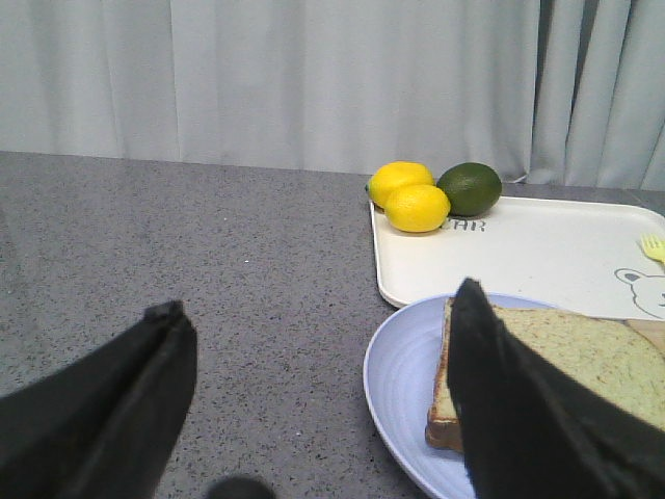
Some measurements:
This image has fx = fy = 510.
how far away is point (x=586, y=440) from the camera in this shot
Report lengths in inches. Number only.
2.8
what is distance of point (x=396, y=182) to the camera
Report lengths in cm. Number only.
61.6
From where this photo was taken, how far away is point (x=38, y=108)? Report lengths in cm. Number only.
73.5
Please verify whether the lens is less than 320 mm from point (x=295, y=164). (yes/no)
no
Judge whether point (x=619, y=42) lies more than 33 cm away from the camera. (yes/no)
yes
